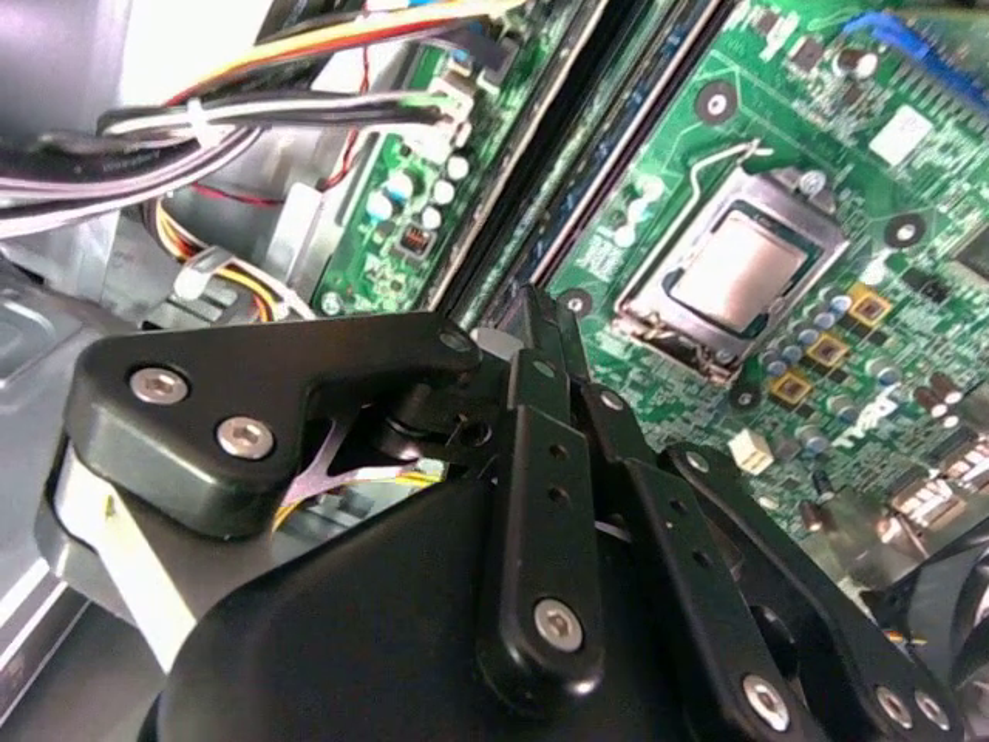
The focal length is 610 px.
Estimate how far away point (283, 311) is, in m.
0.20
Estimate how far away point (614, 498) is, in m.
0.10
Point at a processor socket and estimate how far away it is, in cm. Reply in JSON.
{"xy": [716, 286], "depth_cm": 19.9}
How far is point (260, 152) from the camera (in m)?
0.21
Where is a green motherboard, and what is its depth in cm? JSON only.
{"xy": [774, 285], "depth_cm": 19.7}
